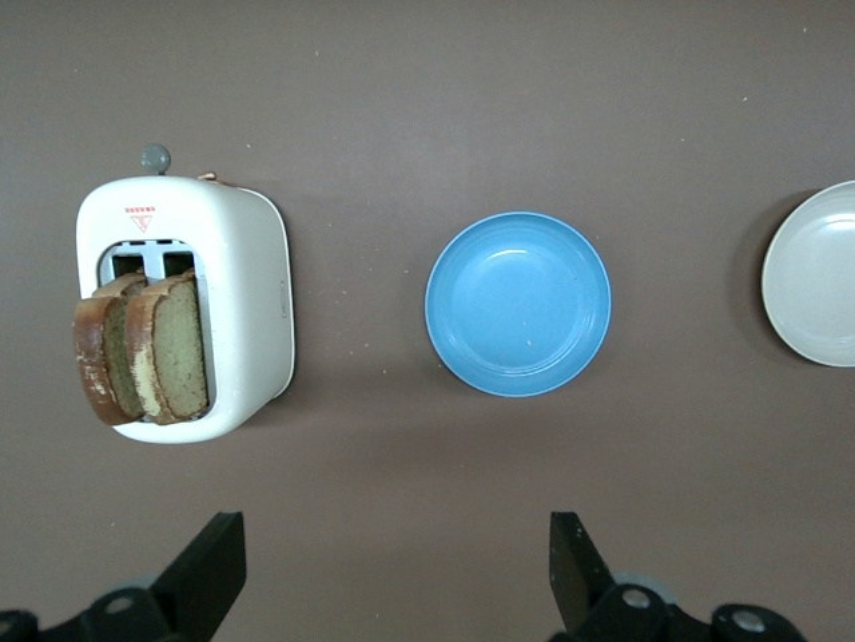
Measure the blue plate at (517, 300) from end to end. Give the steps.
Actual size ≈ 19.9 cm
Edges: (517, 211), (517, 396)
Size in pixels = 396 - 211 = 185 px
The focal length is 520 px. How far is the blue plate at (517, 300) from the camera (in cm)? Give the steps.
Depth = focal length × actual size / size in pixels = 520 × 19.9 / 185 = 55.9 cm
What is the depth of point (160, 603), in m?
0.110
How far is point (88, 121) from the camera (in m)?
0.548
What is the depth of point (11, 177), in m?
0.557
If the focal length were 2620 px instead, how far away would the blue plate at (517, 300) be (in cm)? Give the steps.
Depth = focal length × actual size / size in pixels = 2620 × 19.9 / 185 = 281.8 cm
